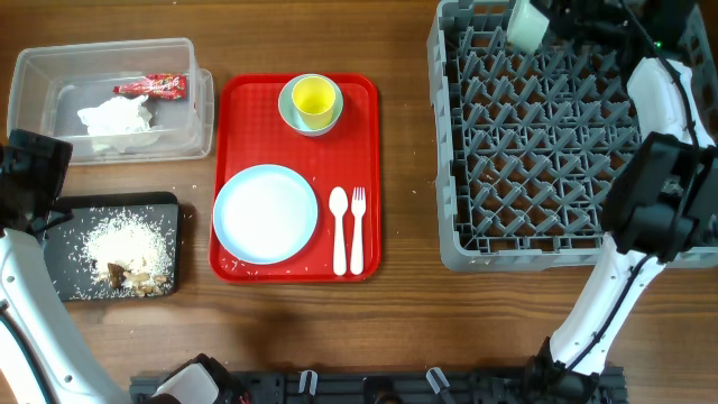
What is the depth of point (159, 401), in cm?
43.6
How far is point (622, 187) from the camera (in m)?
0.583
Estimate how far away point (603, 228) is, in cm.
60.5
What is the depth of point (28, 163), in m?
0.580
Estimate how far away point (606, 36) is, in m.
0.757
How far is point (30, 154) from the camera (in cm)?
58.0
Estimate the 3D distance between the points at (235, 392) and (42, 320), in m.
0.386
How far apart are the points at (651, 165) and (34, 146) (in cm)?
69.1
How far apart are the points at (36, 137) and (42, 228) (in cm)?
10.6
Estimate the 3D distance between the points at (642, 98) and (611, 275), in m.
0.235
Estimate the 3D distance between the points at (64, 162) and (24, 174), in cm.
5.0
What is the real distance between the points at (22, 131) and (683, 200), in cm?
76.0
